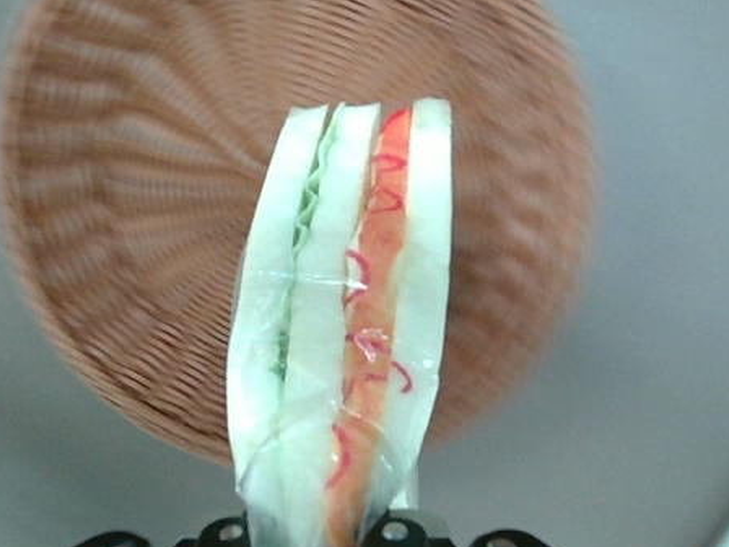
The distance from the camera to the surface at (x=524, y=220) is 30.9 cm.
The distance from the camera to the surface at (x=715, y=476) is 36.4 cm.
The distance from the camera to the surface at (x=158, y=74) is 33.8 cm.
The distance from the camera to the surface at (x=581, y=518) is 37.9 cm.
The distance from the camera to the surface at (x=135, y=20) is 32.1 cm.
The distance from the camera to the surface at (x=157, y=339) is 35.9 cm.
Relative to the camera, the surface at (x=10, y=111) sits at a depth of 30.7 cm.
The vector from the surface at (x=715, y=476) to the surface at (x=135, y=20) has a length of 40.8 cm.
